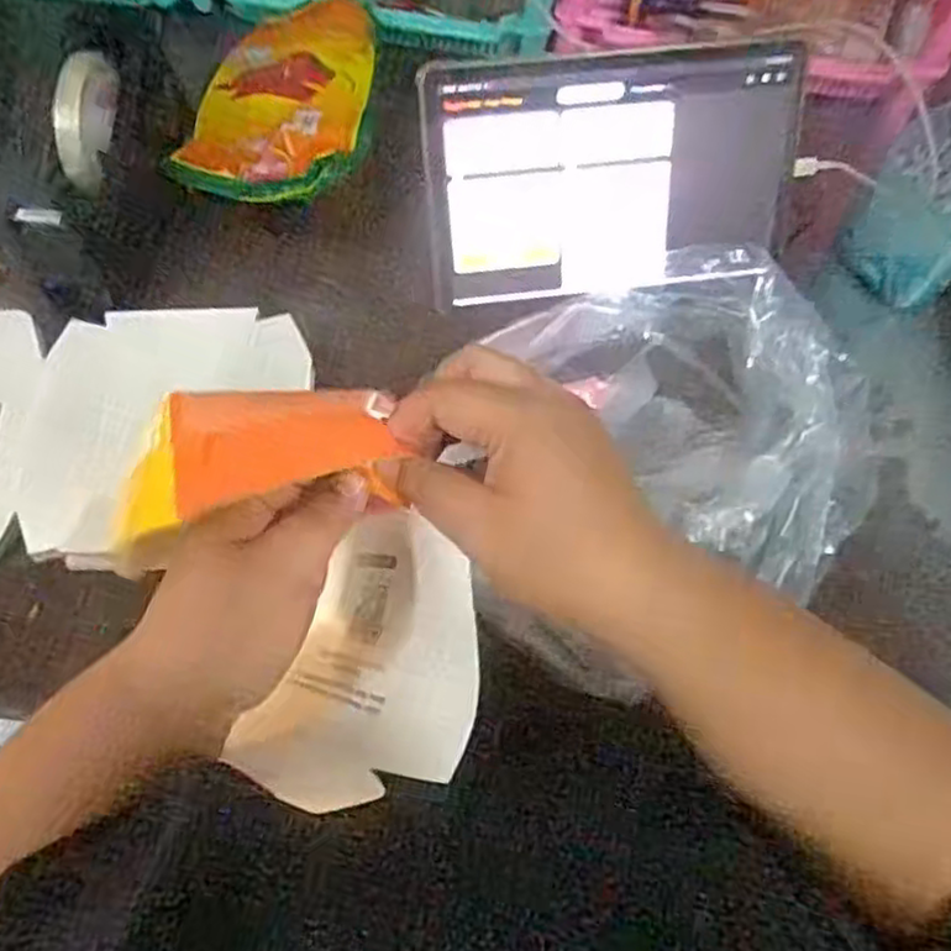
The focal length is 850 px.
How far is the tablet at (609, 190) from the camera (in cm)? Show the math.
Edges: (423, 181), (795, 156)
Physical size ≈ 25.6 cm
Size in pixels = sqrt((795 - 423)^2 + (181 - 156)^2) = 373 px
Depth = focal length * physical size / size in pixels = 850 * 25.6 / 373 = 58.3 cm
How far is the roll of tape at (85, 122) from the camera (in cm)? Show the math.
Edges: (98, 50), (75, 187)
Physical size ≈ 9.4 cm
Size in pixels = sqrt((98 - 75)^2 + (187 - 50)^2) = 139 px
Depth = focal length * physical size / size in pixels = 850 * 9.4 / 139 = 57.5 cm
